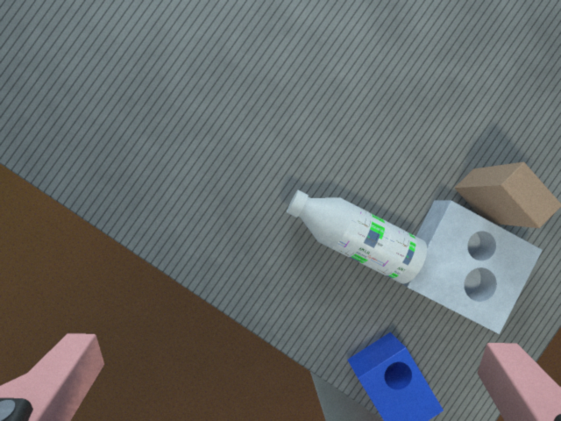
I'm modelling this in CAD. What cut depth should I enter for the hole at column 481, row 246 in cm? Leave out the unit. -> 3.0
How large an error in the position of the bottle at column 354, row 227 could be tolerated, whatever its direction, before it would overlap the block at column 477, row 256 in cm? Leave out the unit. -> 0.4
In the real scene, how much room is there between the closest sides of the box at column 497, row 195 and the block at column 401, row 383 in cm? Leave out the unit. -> 19.1
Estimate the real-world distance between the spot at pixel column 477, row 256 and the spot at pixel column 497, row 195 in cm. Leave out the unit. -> 9.2
